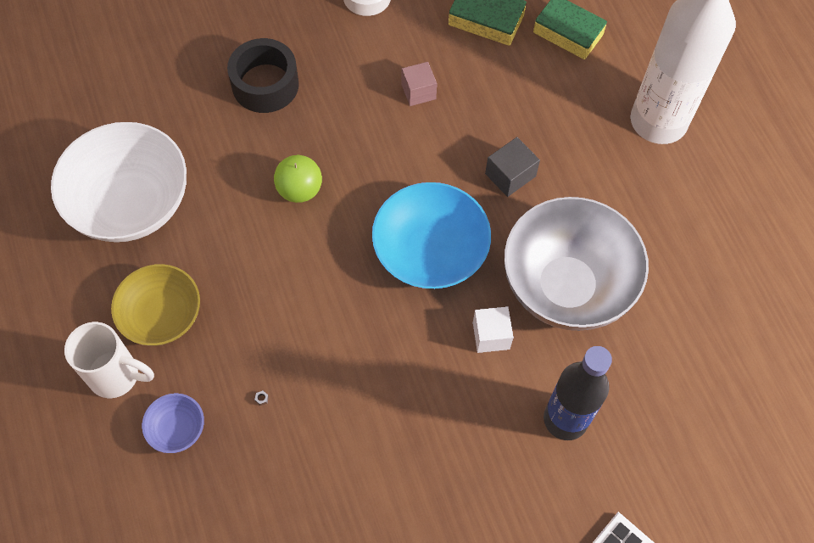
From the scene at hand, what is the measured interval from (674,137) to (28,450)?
1.005m

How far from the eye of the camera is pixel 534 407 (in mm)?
1340

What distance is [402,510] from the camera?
128.1 centimetres

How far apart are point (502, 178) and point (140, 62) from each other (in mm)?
594

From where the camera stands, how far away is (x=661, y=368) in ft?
4.478

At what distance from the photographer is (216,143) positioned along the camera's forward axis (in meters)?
1.505

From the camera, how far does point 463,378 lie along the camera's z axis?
1356 mm

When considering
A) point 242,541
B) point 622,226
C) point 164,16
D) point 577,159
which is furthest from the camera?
point 164,16

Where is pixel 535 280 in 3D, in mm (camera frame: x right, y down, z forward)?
(179, 12, 1411)

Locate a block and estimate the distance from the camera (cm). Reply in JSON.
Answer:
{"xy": [512, 166], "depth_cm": 143.9}

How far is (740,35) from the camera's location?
1.600 m

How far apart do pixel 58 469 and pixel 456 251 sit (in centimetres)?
60.4

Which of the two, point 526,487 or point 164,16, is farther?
point 164,16

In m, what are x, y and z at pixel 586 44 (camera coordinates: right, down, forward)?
(0.275, -0.348, 1.549)

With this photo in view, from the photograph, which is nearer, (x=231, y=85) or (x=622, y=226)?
(x=622, y=226)

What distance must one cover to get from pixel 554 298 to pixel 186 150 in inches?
22.89

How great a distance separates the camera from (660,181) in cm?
148.7

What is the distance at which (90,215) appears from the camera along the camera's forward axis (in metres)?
1.438
